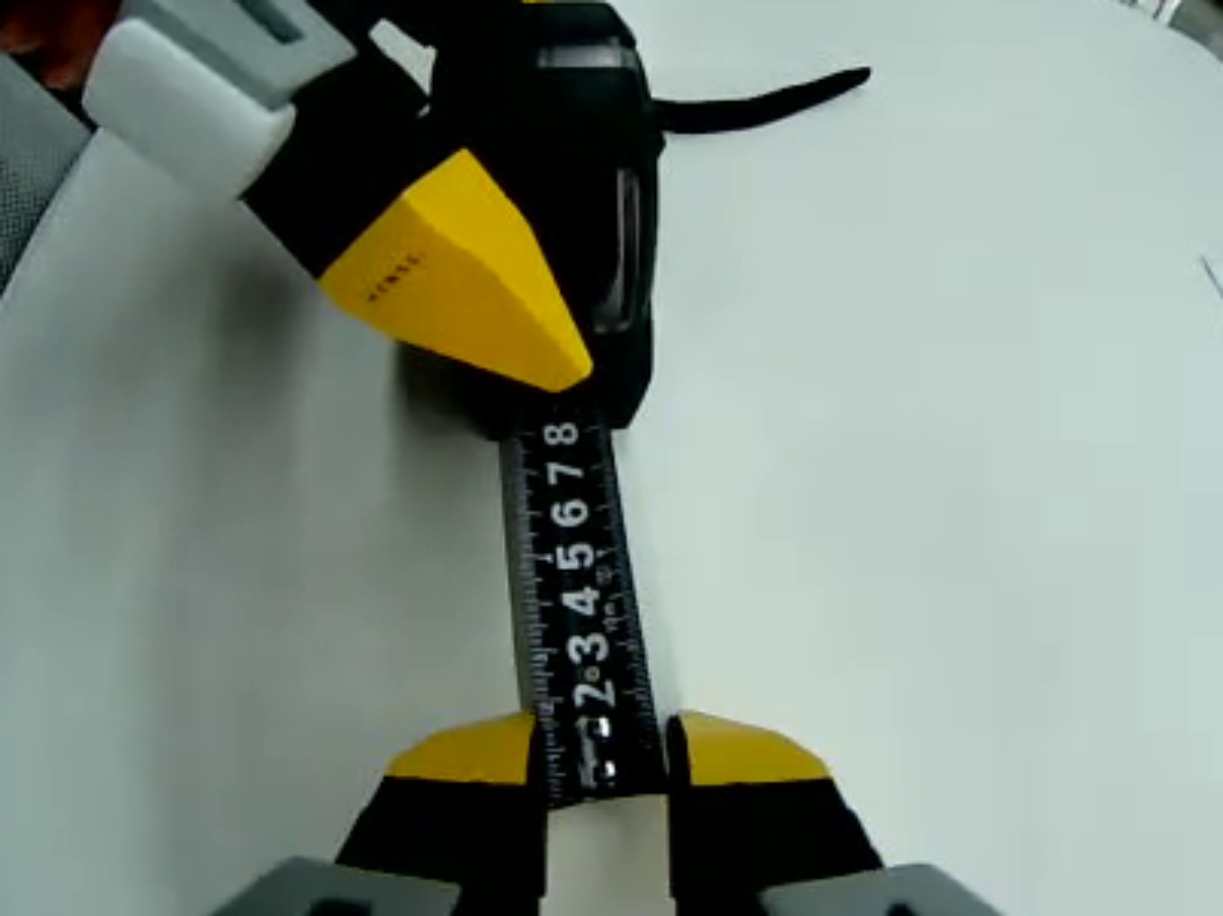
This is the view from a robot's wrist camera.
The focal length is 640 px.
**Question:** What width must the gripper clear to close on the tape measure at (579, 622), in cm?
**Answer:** 2.3 cm

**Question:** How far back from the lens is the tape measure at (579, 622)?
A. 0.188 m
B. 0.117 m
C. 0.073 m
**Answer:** B.

